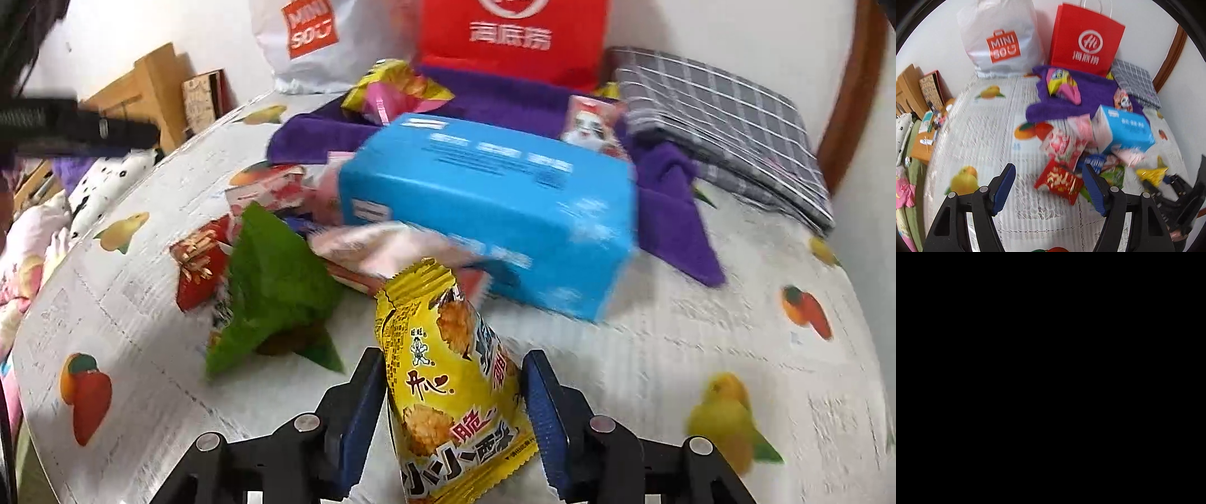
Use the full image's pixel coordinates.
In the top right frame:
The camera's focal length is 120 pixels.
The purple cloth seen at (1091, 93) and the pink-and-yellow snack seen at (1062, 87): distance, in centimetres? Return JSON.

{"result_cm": 13.6}

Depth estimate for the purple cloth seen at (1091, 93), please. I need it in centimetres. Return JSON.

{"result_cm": 35.1}

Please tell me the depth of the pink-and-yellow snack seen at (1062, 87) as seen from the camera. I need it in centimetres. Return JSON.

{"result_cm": 26.8}

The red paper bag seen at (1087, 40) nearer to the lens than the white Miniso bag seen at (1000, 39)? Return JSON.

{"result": false}

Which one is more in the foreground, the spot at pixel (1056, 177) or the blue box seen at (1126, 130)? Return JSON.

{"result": "spot at pixel (1056, 177)"}

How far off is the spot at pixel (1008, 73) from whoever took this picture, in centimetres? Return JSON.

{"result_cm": 34.1}

